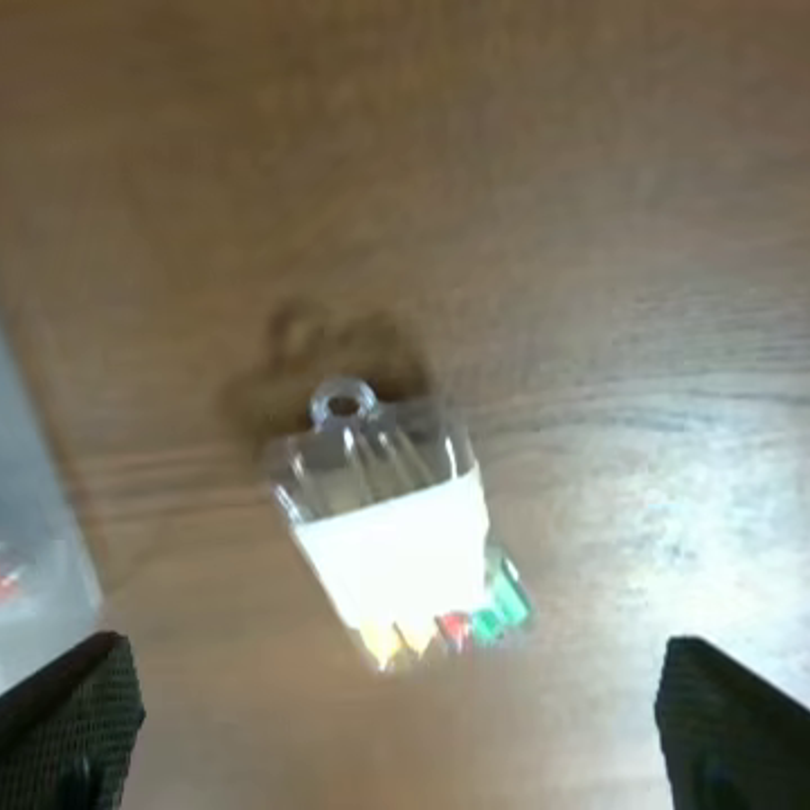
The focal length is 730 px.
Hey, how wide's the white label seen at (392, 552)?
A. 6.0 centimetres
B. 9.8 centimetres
A
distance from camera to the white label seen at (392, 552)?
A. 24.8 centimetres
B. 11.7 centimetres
A
